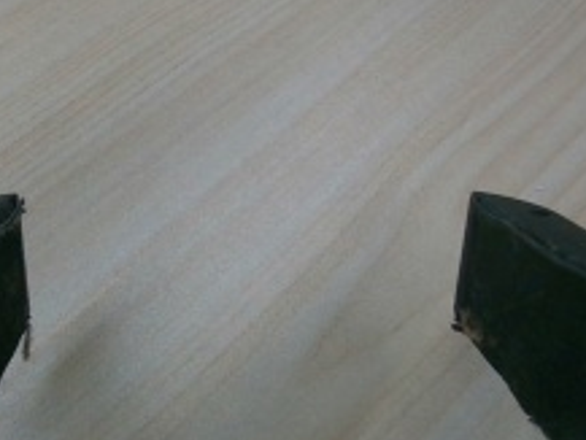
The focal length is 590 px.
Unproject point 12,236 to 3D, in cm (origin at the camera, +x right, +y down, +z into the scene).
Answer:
(-4.2, 0.3, 8.2)

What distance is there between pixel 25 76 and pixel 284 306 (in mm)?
87

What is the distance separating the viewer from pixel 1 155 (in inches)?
5.11

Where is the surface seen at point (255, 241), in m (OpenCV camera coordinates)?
(-0.009, 0.005, 0.129)

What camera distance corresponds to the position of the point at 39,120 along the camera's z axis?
0.135m

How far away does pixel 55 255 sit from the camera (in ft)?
0.397

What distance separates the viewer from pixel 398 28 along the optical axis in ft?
0.535

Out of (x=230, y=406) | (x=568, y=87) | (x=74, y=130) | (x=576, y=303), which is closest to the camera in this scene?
(x=576, y=303)

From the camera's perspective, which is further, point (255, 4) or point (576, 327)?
point (255, 4)

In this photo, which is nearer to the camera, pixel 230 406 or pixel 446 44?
pixel 230 406

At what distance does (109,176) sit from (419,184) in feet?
0.236

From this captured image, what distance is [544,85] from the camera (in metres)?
0.160

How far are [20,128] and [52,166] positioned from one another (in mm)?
14

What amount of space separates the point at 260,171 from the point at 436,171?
1.62 inches

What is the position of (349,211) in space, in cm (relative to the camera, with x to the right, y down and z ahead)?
(1.2, -0.2, 13.6)

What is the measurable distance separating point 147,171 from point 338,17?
2.78 inches

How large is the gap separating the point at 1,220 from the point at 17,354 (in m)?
0.043

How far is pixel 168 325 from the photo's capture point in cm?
11.9

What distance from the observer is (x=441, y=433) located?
118 millimetres

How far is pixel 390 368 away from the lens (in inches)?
4.79

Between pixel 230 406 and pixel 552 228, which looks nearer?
pixel 552 228

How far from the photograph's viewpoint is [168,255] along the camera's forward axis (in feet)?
0.410

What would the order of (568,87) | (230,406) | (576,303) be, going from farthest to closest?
(568,87), (230,406), (576,303)
